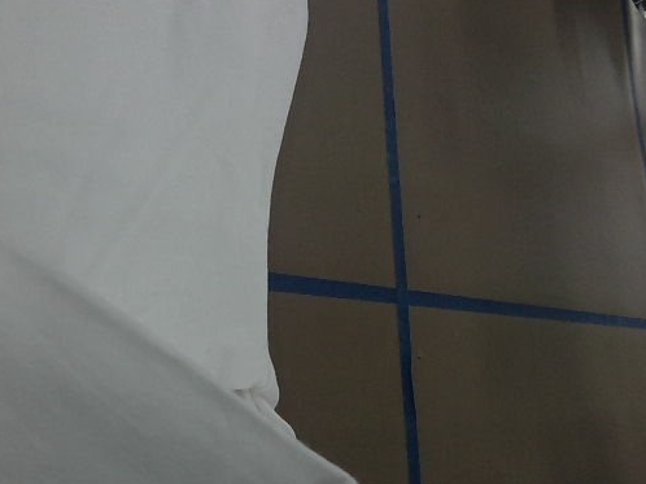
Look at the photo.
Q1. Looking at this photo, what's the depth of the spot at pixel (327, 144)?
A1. about 37.1 centimetres

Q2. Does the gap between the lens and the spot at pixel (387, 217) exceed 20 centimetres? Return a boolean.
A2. true

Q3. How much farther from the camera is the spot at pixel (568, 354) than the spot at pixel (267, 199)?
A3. about 16.0 centimetres

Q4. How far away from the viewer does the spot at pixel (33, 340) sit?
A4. about 22.1 centimetres

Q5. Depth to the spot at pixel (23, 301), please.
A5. about 22.4 centimetres

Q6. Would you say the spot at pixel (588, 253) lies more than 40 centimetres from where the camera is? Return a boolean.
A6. true

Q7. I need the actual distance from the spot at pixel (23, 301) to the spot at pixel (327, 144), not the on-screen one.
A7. about 20.4 centimetres

